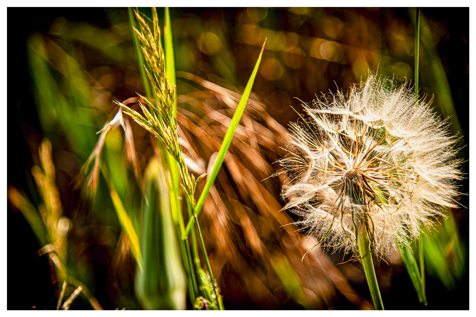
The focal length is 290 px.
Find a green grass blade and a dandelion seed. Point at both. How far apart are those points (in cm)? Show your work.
Green grass blade: at (173, 82), depth ≈ 13.2 cm
Dandelion seed: at (370, 168), depth ≈ 11.7 cm
Gap in the image plane ≈ 9.2 cm
Depth gap = 13.2 - 11.7 = 1.5 cm
Total distance = sqrt(gap in the image plane^2 + depth gap^2) = sqrt(9.2^2 + 1.5^2) = 9.3 cm
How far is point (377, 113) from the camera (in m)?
0.120
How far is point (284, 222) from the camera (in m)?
0.183
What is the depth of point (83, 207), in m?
0.190
